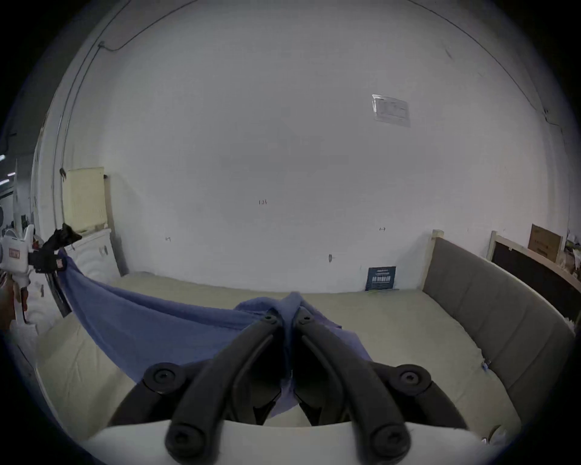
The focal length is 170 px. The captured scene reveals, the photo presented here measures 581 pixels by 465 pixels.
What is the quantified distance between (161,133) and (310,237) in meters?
1.089

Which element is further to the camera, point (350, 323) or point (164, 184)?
point (164, 184)

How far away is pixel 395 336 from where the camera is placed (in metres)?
0.502

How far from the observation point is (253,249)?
2.878 feet

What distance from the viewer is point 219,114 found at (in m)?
0.704

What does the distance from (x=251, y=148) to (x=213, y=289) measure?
78.3cm

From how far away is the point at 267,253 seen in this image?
87.7 cm

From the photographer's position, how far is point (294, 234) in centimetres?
84.4

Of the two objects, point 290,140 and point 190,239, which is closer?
point 290,140

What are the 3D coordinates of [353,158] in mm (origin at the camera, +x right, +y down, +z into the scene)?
(299, -355, 734)

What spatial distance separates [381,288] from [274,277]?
616 millimetres

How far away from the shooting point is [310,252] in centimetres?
86.3

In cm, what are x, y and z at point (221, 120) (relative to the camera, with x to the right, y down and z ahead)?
(-35.2, -57.4, 71.3)

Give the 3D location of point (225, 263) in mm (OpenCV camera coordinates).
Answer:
(-365, 169, 907)

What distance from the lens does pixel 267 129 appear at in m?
0.722

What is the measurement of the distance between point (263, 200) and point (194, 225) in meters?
0.425

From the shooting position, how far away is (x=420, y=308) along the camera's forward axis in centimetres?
61.4

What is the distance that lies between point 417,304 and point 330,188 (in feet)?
2.382

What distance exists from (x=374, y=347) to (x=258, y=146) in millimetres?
973

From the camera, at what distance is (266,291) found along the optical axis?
0.913 meters

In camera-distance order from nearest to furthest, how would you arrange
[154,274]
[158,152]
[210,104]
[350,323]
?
[350,323] → [210,104] → [158,152] → [154,274]

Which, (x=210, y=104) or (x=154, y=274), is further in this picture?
(x=154, y=274)

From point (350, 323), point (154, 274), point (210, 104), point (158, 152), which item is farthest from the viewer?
point (154, 274)
